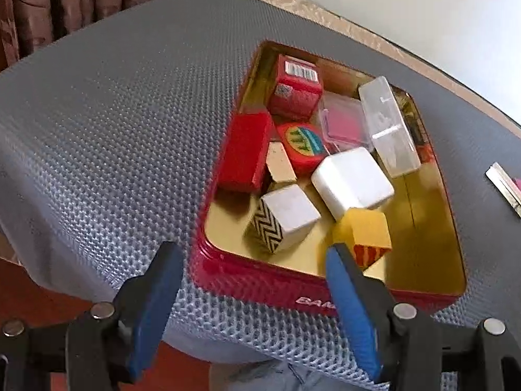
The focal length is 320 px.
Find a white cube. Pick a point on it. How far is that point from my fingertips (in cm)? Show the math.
Where the fingertips would meet: at (254, 243), depth ≈ 13.1 cm
White cube: at (353, 182), depth ≈ 23.7 cm
Forward = object depth - fingertip depth = 23.7 - 13.1 = 10.6 cm
Right of the fingertips ≈ 7.6 cm
Down from the fingertips ≈ -1.8 cm
Distance = √(forward² + right² + down²) = √(10.6² + 7.6² + (-1.8)²) = 13.2 cm
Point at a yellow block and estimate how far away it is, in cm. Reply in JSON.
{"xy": [366, 227], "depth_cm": 21.3}
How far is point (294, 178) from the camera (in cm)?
24.4
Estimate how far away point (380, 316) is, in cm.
7.4
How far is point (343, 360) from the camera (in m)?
0.179
